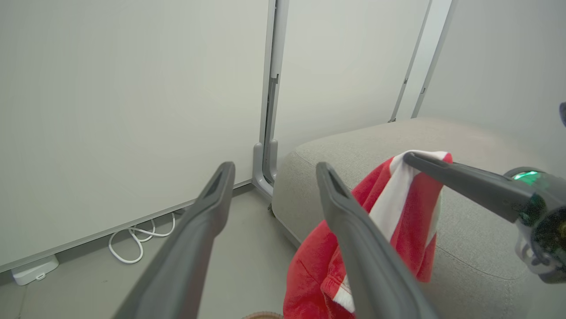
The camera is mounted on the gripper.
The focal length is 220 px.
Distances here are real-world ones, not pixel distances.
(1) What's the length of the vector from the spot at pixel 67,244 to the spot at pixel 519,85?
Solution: 189.3 centimetres.
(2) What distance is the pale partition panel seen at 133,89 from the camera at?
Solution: 52.0 centimetres.
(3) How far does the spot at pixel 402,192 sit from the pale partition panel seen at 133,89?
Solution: 60.8 centimetres.
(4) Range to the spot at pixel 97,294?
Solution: 52.0 centimetres.
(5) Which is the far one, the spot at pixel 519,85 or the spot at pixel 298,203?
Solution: The spot at pixel 519,85.
